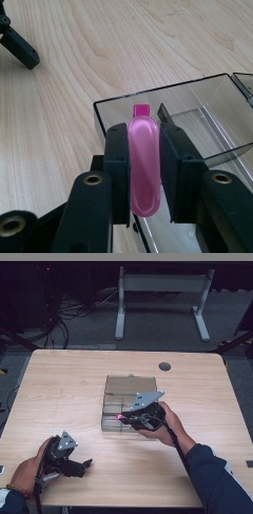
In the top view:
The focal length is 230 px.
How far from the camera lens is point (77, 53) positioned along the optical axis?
0.267 meters

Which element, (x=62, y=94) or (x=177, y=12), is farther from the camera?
(x=177, y=12)

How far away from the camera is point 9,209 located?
0.169 metres

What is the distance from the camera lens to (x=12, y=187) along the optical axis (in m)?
0.178

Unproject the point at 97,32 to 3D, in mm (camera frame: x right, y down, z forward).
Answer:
(-37, -120, 291)

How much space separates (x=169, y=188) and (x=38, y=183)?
133 mm

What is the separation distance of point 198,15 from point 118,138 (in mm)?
318

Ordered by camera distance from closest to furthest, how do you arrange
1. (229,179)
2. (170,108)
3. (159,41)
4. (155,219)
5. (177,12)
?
(229,179)
(155,219)
(170,108)
(159,41)
(177,12)

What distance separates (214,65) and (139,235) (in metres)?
0.226

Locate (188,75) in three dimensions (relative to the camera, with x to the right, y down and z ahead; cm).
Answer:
(7.1, -5.9, 26.5)

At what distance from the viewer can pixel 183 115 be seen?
0.753 feet

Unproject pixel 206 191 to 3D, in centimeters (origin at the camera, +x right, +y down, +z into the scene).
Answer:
(2.4, 1.9, 6.8)

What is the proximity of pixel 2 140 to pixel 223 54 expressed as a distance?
0.272m

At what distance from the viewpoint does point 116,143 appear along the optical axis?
0.275 ft

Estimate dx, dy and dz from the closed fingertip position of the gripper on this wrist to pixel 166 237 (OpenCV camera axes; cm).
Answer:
(2.2, 7.6, 5.6)

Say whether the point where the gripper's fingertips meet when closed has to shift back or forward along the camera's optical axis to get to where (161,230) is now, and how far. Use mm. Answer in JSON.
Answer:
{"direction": "forward", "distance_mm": 59}

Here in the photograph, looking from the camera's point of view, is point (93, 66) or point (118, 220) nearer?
point (118, 220)

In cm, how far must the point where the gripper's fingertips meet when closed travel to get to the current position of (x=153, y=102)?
9.0

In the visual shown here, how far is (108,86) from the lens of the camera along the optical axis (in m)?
0.243

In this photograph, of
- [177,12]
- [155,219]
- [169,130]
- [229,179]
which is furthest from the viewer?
[177,12]

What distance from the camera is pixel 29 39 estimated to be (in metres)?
0.272

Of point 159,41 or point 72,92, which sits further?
point 159,41

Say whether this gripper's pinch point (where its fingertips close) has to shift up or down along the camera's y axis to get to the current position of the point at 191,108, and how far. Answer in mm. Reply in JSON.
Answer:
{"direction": "up", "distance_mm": 25}

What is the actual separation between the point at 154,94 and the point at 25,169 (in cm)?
12.2

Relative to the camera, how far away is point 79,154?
0.650 feet

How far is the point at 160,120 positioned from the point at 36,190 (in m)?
0.124

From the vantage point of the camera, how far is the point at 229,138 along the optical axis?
0.220 metres
